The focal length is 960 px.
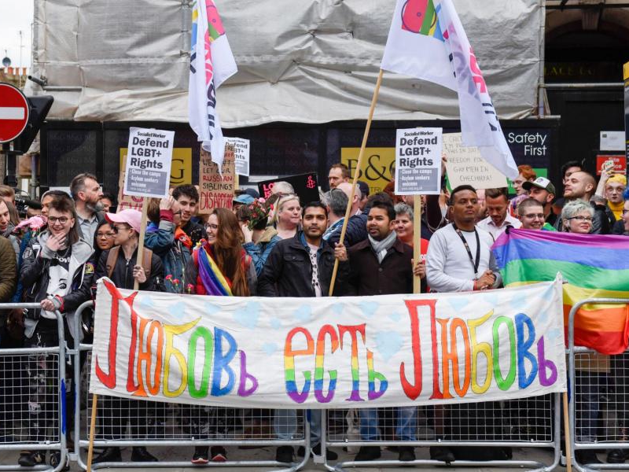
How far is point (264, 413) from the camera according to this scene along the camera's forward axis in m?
7.11

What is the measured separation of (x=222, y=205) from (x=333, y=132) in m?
4.74

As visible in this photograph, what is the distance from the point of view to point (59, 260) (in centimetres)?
740

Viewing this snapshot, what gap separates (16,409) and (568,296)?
165 inches

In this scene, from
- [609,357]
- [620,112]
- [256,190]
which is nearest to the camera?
[609,357]

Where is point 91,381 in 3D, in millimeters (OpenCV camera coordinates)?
(-1561, 1022, 6711)

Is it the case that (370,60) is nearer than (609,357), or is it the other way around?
(609,357)

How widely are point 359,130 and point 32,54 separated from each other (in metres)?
4.94

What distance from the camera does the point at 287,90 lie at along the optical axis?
13.7m

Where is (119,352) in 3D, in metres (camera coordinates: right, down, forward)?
(-1.37, 0.82, 6.75)

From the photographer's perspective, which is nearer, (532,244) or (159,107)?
(532,244)

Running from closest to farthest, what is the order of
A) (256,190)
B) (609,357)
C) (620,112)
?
(609,357), (256,190), (620,112)

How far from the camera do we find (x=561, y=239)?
7.11 meters

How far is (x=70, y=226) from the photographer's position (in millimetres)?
7419

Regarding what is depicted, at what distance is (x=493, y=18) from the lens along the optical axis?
1340 centimetres

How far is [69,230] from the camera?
7434mm

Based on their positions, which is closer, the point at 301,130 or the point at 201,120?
the point at 201,120

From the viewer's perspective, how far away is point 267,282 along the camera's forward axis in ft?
24.7

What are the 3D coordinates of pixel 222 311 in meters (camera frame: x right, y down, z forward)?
(-0.65, 0.53, 6.78)

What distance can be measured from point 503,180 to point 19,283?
16.6ft

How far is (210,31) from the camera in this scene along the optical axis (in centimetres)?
785

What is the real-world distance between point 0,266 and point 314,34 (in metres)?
7.44

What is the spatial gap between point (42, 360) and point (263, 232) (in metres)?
2.31
